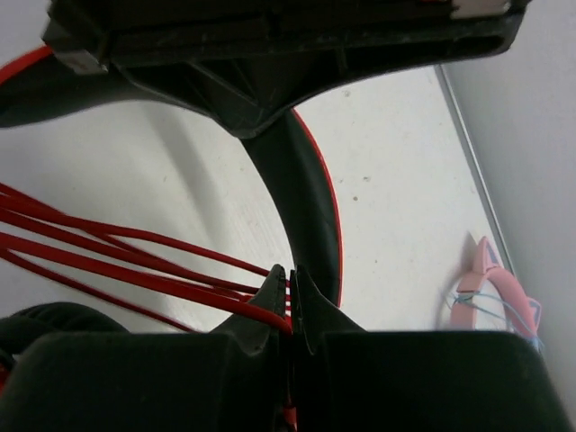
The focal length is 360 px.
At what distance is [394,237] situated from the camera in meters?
0.389

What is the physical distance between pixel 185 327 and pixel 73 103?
0.632 ft

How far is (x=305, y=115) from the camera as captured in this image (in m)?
0.332

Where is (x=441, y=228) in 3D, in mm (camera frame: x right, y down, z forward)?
(184, 12, 435)

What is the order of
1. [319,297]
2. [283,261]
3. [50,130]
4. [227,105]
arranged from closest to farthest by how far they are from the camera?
[319,297] < [227,105] < [50,130] < [283,261]

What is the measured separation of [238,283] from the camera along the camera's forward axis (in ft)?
0.930

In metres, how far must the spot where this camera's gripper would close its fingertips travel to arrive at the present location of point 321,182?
0.045

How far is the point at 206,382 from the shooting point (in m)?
0.031

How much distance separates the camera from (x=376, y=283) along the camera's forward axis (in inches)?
14.58

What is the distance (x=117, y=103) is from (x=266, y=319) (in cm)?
22.2

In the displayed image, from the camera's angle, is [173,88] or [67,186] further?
[67,186]

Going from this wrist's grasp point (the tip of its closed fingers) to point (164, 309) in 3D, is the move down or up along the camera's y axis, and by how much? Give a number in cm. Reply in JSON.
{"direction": "down", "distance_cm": 4.2}

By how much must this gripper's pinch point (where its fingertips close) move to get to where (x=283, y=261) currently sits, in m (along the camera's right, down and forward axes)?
(-0.005, 0.014, 0.162)

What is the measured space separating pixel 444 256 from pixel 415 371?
442mm

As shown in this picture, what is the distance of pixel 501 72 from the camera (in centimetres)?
46.2

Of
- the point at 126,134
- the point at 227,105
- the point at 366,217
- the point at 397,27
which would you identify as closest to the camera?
the point at 397,27

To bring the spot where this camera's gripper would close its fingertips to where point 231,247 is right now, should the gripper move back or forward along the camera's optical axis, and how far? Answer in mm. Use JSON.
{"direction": "forward", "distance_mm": 137}

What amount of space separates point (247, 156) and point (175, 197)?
0.230 ft

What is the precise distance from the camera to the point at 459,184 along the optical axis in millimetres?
462

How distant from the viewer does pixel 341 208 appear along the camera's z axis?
0.350 meters

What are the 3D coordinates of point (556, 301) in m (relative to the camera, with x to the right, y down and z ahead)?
(0.420, 0.133, 0.557)

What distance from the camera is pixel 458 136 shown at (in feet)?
1.543

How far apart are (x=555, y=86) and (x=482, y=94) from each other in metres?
0.084

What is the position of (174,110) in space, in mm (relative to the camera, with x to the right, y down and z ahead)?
(-89, -82, 266)

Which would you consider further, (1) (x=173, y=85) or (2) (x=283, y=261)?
(2) (x=283, y=261)

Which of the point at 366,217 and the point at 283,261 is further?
the point at 366,217

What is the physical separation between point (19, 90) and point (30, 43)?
166mm
